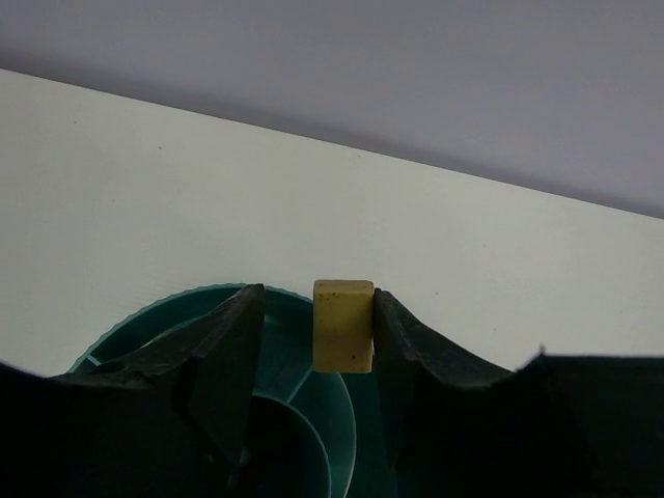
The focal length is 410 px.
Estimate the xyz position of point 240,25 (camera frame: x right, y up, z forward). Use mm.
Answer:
(-53, 130, 231)

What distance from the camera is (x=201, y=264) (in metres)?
0.266

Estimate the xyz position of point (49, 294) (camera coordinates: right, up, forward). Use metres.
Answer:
(-0.167, -0.024, 0.238)

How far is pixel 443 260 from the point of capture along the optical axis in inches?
12.38

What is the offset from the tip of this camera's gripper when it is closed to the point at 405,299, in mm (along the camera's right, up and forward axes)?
(59, -17, 147)

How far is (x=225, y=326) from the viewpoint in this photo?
0.102 meters

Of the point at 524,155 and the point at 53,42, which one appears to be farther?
the point at 524,155

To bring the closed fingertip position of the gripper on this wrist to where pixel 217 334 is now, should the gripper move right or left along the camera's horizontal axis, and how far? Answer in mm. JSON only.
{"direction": "left", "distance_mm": 21}

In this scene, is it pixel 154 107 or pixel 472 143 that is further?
pixel 472 143

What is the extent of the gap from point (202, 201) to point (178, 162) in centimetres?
3.3

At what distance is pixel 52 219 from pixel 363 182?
0.210 metres

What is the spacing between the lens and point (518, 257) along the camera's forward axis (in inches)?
13.15

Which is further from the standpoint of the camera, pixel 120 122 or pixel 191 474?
pixel 120 122

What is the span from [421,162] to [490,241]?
8.7cm

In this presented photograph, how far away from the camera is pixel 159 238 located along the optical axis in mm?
263

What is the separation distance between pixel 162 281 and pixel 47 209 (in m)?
0.083

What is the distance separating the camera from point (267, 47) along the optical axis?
245 millimetres

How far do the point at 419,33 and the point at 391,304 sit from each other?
0.573 ft

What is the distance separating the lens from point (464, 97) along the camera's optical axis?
0.888 ft

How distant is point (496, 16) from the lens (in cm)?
21.2

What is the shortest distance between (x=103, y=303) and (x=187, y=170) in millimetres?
102

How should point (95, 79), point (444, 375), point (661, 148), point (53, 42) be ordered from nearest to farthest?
point (444, 375) < point (53, 42) < point (95, 79) < point (661, 148)

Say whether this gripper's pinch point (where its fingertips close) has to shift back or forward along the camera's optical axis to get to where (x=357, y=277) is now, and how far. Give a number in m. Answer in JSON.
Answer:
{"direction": "forward", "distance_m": 0.142}

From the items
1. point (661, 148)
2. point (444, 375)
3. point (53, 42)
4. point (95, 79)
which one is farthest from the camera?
point (661, 148)

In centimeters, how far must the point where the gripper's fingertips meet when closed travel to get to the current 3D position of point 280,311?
3.5

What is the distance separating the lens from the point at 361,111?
294 mm

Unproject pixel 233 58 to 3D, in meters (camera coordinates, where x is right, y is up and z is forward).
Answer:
(-0.062, 0.123, 0.256)
